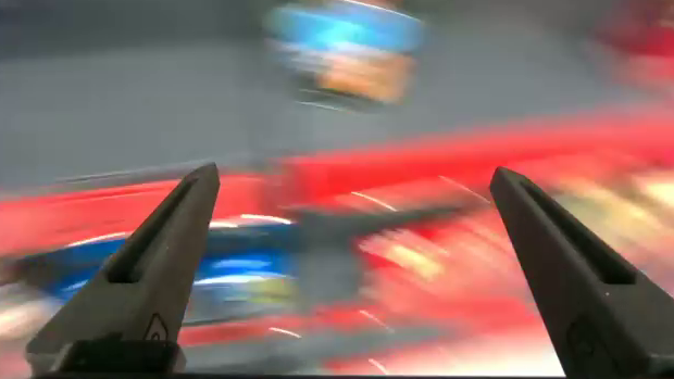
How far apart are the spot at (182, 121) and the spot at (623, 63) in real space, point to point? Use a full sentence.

The distance separating the spot at (182, 121) and the spot at (623, 63) is roughly 14.4 in.

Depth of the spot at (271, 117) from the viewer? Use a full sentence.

From the look of it, the spot at (271, 117) is 10.8 in from the camera.

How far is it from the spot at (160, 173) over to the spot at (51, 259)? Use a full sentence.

The distance of the spot at (160, 173) from the spot at (51, 259) is about 4.3 in.

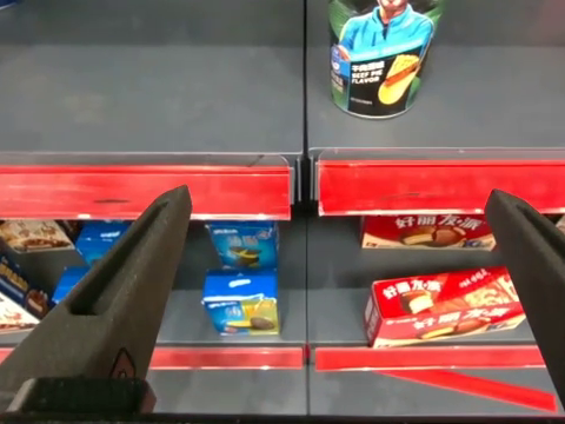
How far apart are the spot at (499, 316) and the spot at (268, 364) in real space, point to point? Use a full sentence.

The distance separating the spot at (499, 316) and the spot at (268, 364) is roughly 13.5 in.

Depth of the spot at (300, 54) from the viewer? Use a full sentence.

From the look of it, the spot at (300, 54) is 13.3 in from the camera.

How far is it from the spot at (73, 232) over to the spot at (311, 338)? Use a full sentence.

The distance of the spot at (73, 232) from the spot at (311, 338) is about 17.0 in.

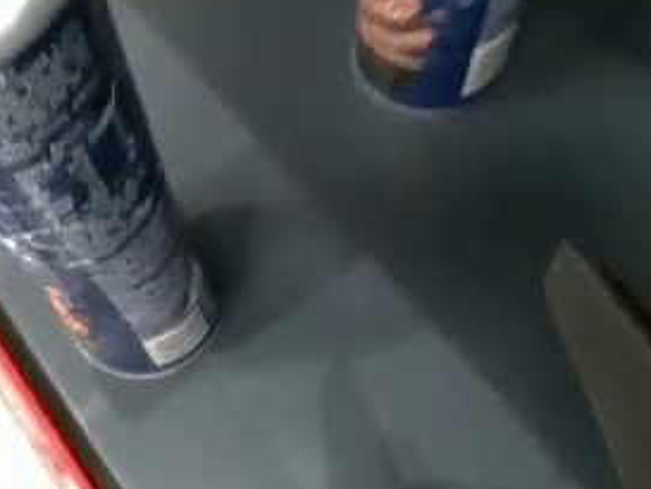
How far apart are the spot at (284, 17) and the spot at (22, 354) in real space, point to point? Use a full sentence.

The distance separating the spot at (284, 17) and the spot at (22, 354) is roughly 8.1 in.

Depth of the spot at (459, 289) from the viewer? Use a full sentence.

From the look of it, the spot at (459, 289) is 13.4 in from the camera.

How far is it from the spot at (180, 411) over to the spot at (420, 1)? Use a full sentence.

The distance of the spot at (180, 411) from the spot at (420, 1) is about 7.3 in.

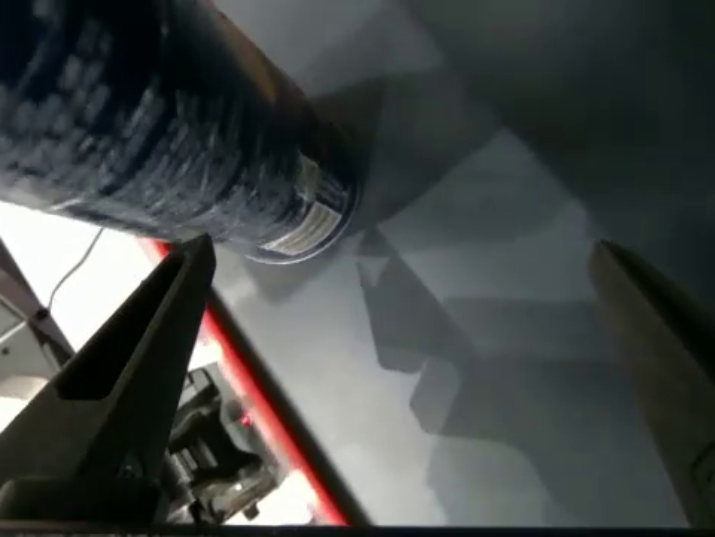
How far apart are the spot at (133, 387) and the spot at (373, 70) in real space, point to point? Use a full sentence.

The distance separating the spot at (133, 387) and the spot at (373, 70) is roughly 7.2 in.

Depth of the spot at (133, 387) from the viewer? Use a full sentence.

From the look of it, the spot at (133, 387) is 3.2 in from the camera.

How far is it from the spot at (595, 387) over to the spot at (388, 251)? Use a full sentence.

The distance of the spot at (595, 387) from the spot at (388, 251) is about 3.9 in.

